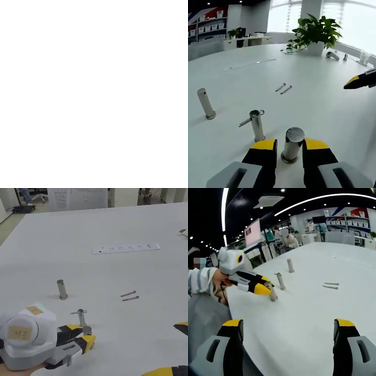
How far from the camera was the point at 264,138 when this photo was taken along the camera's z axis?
15.6 centimetres

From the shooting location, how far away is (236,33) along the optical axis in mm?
2553

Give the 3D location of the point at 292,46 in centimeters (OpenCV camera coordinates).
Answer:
(7.2, -33.7, 68.5)

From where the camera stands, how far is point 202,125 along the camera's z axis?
0.161 m

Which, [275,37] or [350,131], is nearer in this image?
[350,131]

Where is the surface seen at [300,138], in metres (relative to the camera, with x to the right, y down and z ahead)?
(0.018, 0.045, 0.096)

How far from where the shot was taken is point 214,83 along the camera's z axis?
301 mm

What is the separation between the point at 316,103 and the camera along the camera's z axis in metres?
0.253

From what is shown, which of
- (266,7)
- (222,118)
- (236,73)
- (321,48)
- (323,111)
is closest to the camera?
(222,118)

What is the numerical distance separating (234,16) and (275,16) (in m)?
2.195

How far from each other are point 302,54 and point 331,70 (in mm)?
350

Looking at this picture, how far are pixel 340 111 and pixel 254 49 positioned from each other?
0.813 metres

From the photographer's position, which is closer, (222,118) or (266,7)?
(222,118)

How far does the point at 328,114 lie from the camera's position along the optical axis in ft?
0.721

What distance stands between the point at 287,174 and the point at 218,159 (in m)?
0.106

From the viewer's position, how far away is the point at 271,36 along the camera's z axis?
3451 mm

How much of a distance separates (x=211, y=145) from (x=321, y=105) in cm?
25.5

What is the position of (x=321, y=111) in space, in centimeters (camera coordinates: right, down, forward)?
(9.1, 4.2, 22.6)

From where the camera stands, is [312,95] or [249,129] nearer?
[249,129]

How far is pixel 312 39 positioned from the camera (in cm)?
67.4

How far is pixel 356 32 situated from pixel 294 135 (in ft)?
8.471

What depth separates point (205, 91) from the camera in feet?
0.520

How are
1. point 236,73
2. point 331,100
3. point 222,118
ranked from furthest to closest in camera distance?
1. point 236,73
2. point 331,100
3. point 222,118
